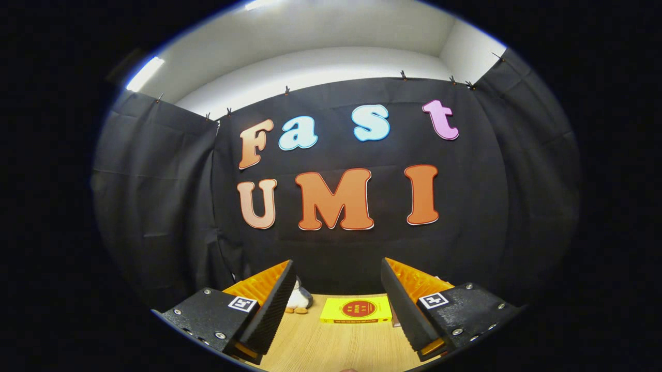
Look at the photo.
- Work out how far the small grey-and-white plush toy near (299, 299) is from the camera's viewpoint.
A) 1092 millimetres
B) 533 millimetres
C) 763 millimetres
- B)
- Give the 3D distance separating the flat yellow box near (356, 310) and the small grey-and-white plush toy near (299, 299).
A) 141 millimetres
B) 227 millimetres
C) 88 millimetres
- B)
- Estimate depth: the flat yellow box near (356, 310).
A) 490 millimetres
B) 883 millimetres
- A)
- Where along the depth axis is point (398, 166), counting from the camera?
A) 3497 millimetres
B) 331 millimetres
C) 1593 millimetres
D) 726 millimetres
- D)
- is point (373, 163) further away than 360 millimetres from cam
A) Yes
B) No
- A)
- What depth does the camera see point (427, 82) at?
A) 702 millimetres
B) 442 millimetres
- A)
